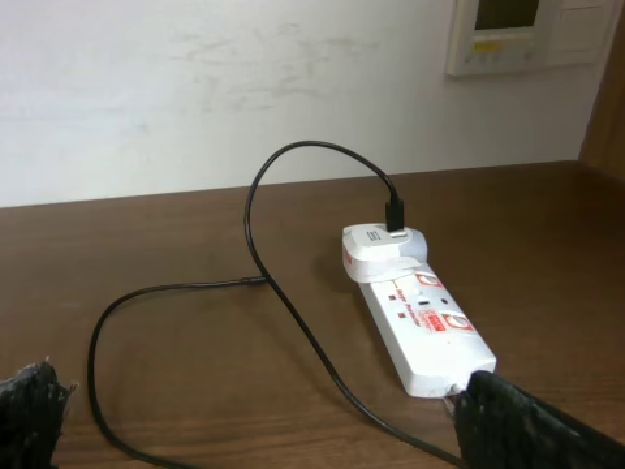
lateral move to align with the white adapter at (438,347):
12.2 centimetres to the right
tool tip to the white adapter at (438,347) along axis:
16.8 centimetres
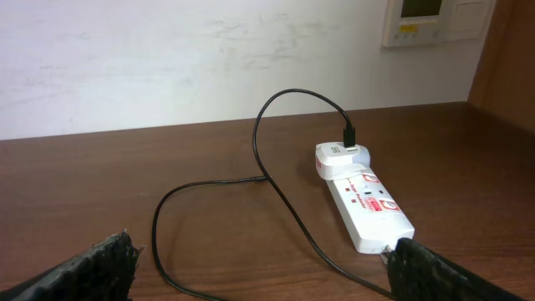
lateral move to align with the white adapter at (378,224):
12.2 centimetres to the right
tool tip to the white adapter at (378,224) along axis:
16.4 centimetres
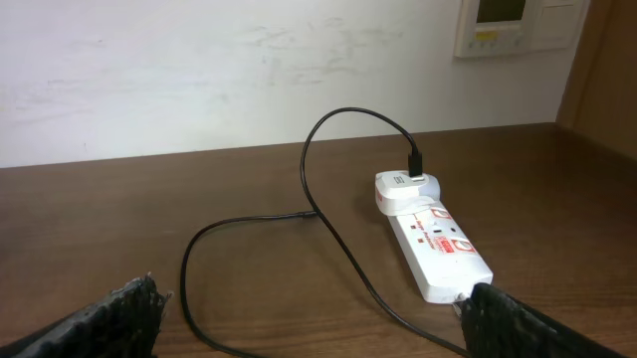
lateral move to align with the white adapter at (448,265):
12.2 centimetres to the right
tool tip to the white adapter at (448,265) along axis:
16.8 centimetres
